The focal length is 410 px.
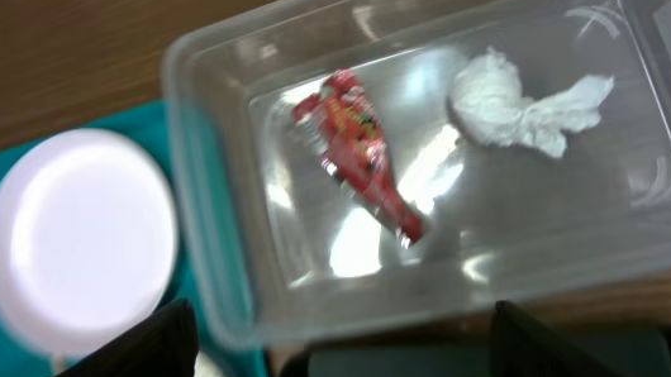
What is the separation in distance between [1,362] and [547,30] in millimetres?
543

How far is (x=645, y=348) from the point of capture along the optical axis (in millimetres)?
271

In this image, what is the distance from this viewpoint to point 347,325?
21.7cm

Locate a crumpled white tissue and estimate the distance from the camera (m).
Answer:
[522, 106], 0.268 m

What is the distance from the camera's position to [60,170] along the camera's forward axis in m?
0.37

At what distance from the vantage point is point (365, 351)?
31.3 cm

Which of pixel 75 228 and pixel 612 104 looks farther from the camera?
pixel 75 228

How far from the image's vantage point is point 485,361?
29.3cm

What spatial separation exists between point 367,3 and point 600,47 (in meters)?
0.17

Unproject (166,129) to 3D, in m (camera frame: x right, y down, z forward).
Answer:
(-0.149, -0.052, 0.361)

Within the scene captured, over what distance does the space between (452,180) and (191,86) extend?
193 millimetres

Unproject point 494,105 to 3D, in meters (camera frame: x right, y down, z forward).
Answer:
(0.107, -0.056, 0.273)

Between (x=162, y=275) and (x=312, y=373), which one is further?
(x=162, y=275)

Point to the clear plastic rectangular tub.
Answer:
(209, 243)

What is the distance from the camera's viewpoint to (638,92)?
0.28 m

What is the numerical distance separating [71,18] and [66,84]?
0.221 ft

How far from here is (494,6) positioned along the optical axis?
0.976ft

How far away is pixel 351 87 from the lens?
0.978 ft

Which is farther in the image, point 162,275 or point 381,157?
point 162,275
